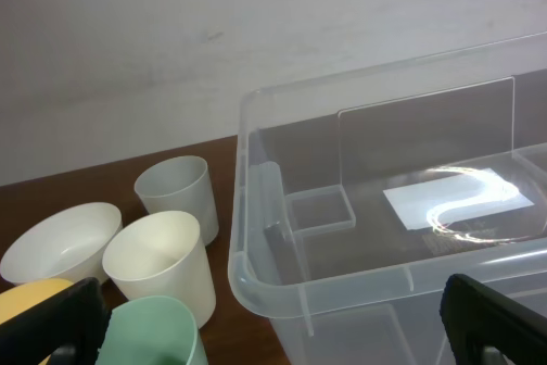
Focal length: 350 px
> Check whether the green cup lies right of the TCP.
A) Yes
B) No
B
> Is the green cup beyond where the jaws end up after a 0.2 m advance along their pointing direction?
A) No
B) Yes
A
